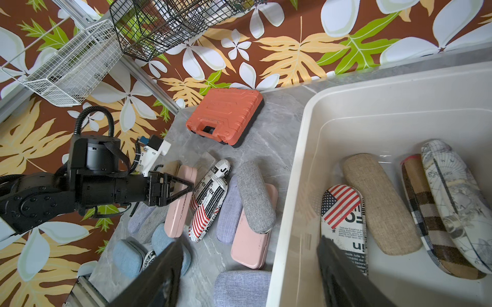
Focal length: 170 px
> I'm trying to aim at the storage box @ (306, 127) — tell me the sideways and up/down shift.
Shift it 8.7 centimetres right and 0.7 centimetres up.
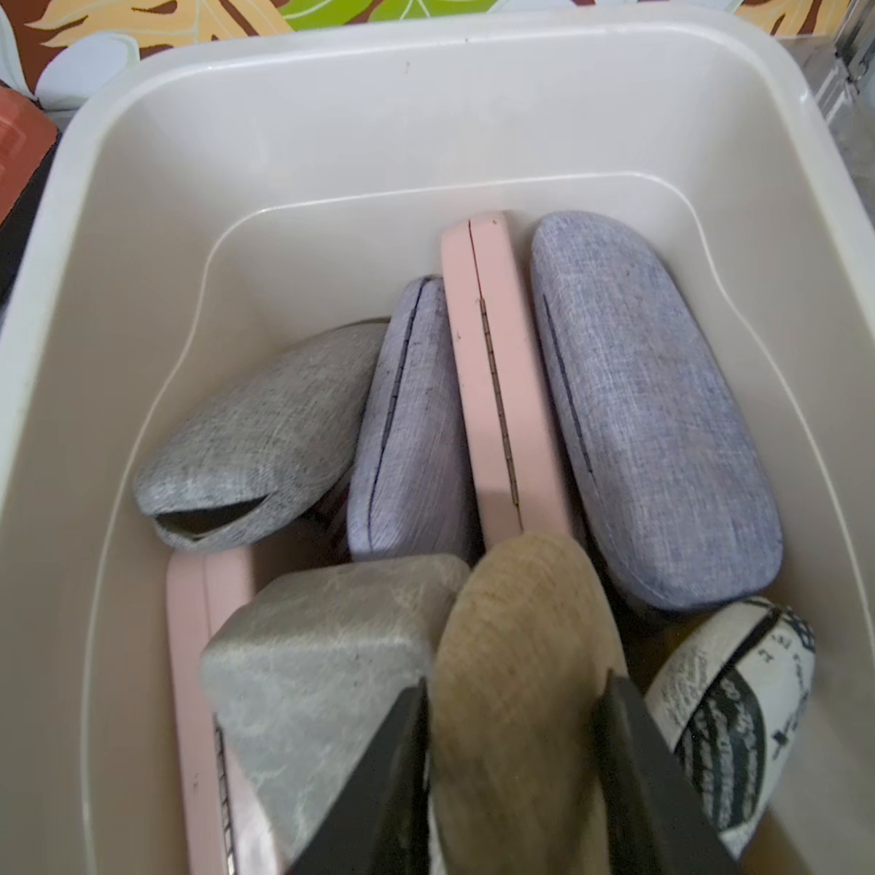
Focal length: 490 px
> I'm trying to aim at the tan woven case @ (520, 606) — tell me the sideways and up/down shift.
Shift it 0.3 centimetres right and 2.4 centimetres up.
